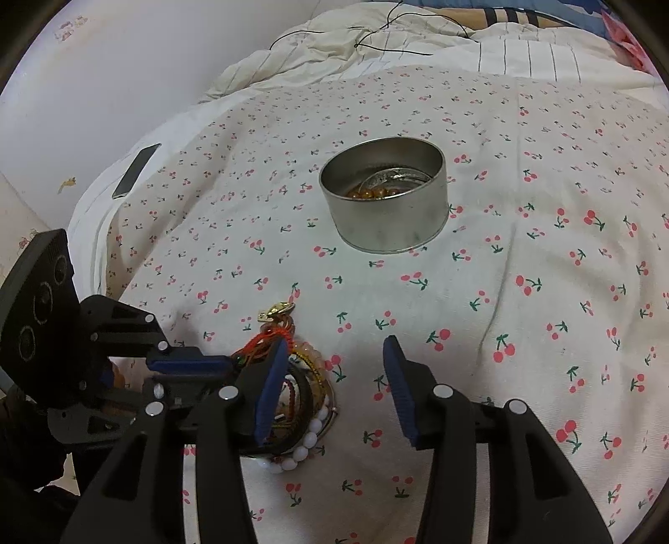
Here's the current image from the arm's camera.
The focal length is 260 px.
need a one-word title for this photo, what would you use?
Bedding

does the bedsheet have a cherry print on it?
Yes, small red cherries.

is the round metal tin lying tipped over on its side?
No, the tin is sitting upright with its open top facing up.

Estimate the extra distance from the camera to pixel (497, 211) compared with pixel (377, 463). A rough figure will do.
54 mm

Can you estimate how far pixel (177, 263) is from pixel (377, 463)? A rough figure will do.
343 mm

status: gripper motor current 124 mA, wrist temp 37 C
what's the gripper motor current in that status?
124 mA

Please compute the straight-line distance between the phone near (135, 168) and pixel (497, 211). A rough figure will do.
652 mm

